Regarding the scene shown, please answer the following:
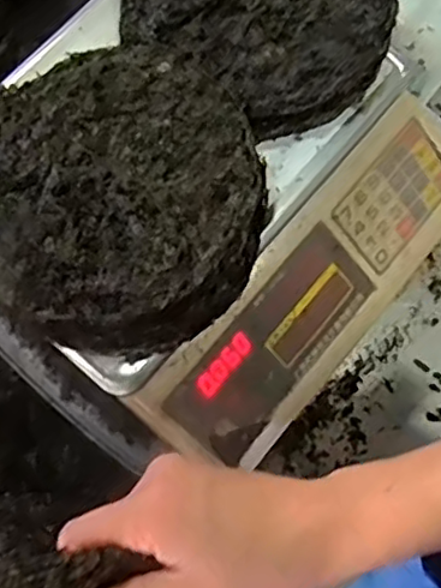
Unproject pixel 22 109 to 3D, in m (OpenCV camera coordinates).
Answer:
(-0.136, -0.126, 0.484)

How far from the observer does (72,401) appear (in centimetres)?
60.0

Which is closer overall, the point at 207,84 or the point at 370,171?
the point at 207,84

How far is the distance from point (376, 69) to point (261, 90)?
8.4cm

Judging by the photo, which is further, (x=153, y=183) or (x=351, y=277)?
(x=351, y=277)

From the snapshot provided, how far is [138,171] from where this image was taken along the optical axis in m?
0.478

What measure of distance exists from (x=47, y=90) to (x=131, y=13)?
0.293 feet

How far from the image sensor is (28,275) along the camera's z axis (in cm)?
45.9

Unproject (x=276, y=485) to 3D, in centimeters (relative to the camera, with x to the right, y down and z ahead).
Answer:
(2.6, 8.7, 33.7)

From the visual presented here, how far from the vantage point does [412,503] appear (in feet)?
1.081

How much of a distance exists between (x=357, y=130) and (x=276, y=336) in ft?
0.537

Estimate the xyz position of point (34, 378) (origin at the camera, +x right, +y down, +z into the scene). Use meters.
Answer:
(-0.155, 0.070, 0.611)

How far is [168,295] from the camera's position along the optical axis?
0.449 metres

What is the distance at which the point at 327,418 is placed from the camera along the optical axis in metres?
0.740

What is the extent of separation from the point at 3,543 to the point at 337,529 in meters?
0.248

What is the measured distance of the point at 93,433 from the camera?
606mm

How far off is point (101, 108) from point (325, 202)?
0.178 m

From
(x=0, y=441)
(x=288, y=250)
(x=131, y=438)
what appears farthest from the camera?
(x=0, y=441)

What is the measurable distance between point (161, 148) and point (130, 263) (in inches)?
3.36

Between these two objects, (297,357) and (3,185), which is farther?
(297,357)

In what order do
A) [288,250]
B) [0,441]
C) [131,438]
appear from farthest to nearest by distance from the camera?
[0,441] > [131,438] > [288,250]

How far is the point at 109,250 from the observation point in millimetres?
458

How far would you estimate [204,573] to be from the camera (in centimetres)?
32.0
